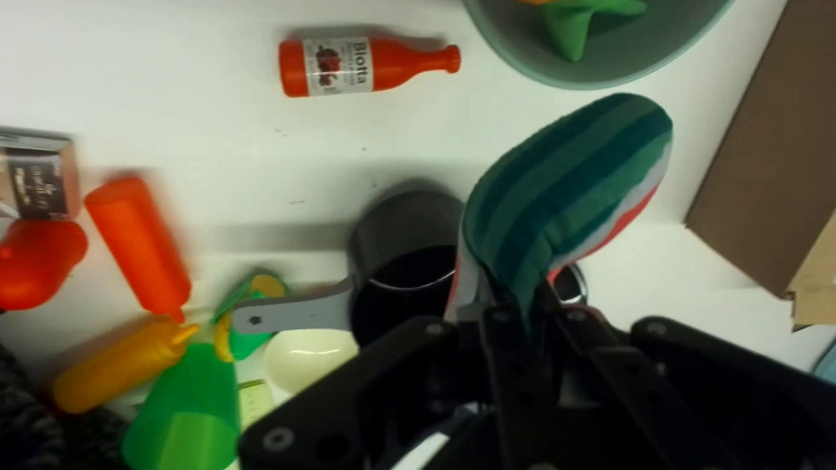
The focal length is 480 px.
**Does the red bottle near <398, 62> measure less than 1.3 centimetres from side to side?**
no

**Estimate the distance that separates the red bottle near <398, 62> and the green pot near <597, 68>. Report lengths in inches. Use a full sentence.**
The 3D distance between the red bottle near <398, 62> and the green pot near <597, 68> comes to 4.5 inches.

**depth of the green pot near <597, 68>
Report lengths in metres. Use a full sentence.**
The range from the camera to the green pot near <597, 68> is 0.264 metres.

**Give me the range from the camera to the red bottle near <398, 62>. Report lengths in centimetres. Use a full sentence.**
In this image, the depth of the red bottle near <398, 62> is roughly 28.6 centimetres.

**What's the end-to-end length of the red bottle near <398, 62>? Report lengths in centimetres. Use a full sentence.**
Based on the photo, the length of the red bottle near <398, 62> is estimated at 10.9 centimetres.

